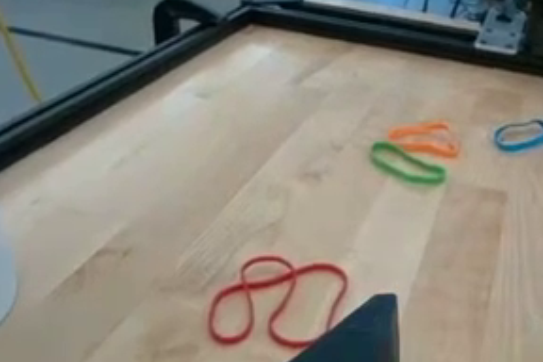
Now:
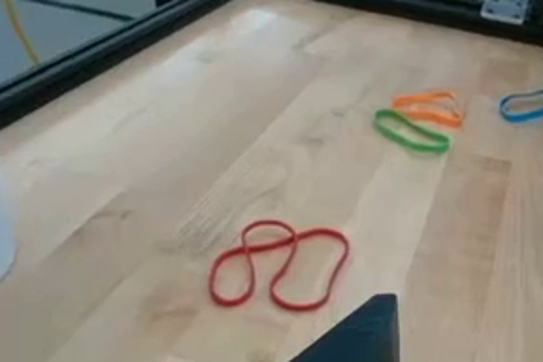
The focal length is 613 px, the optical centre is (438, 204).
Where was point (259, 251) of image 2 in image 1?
[258, 288]
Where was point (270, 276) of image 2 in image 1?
[269, 312]
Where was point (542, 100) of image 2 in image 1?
[536, 130]
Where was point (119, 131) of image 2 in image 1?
[119, 169]
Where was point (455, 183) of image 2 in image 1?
[451, 215]
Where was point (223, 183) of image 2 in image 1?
[222, 220]
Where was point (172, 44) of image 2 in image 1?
[171, 81]
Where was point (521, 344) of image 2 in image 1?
out of view
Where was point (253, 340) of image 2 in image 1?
out of view
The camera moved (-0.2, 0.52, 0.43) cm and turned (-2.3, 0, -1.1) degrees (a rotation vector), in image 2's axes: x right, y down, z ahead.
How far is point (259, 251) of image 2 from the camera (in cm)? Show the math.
Match in image 1: (258, 288)
Lens distortion: small
With the camera's turn undone = (258, 288) rotated by (2.3, 0, 1.1) degrees = (257, 260)
Shift in y = 260 - 251 = 9 px, too small to triangulate
Depth by eye ≈ 34.9 cm
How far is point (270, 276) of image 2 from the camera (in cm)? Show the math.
Match in image 1: (269, 312)
Lens distortion: small
With the camera's turn undone = (269, 312) rotated by (2.3, 0, 1.1) degrees = (268, 284)
Shift in y = 284 - 276 = 8 px, too small to triangulate
Depth by eye ≈ 33.5 cm
